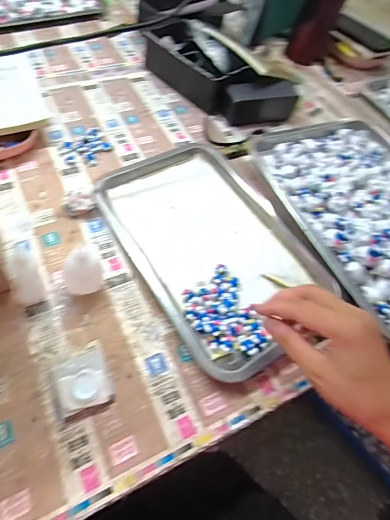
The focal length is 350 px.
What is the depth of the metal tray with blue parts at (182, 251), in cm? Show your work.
Opposite edges: (119, 170), (282, 355)
True span: about 32.8 cm
Span in pixels = sqrt((282 - 119)^2 + (355 - 170)^2) = 247 px
Distance from the camera = focal length * true span / span in pixels = 350 * 32.8 / 247 = 46.5 cm
